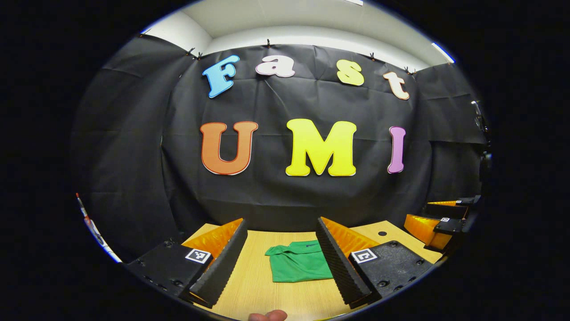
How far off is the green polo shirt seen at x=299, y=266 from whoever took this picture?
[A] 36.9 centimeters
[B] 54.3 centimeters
[A]
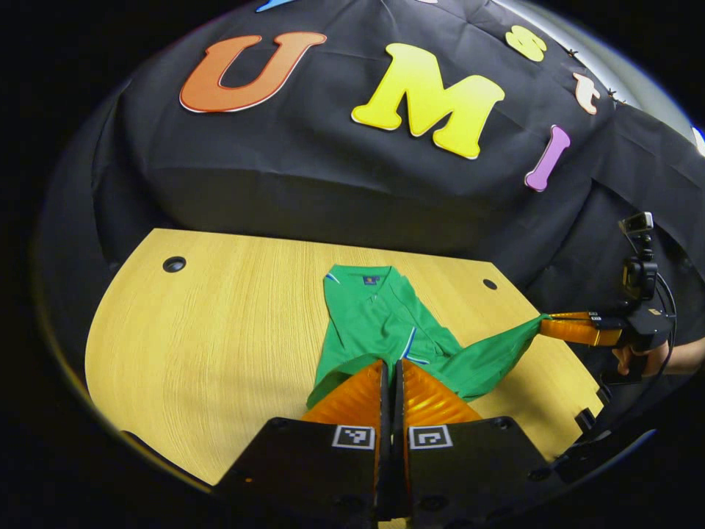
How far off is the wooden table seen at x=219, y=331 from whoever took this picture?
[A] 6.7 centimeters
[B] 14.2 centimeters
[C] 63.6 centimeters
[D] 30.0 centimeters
[D]
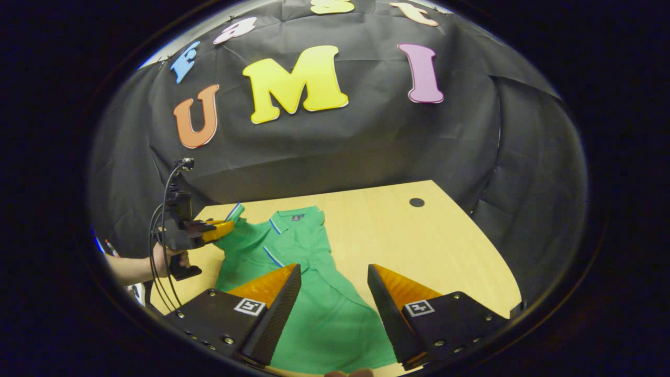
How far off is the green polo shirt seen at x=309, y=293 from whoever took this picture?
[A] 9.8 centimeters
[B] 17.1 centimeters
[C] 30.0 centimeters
[C]
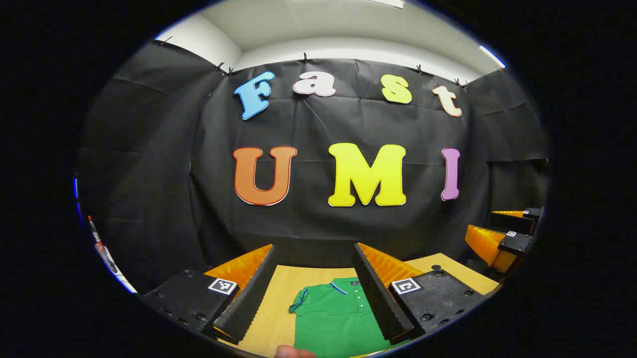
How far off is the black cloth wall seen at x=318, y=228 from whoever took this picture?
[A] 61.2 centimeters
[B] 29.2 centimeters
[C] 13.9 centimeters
[A]
